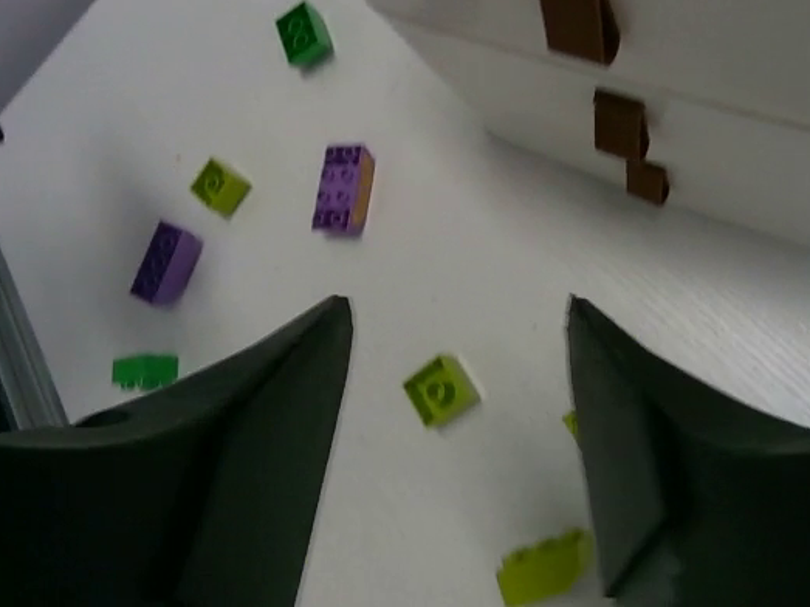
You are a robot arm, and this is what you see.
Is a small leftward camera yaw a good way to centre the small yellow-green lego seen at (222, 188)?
yes
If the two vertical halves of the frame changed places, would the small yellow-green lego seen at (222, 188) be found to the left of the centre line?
no
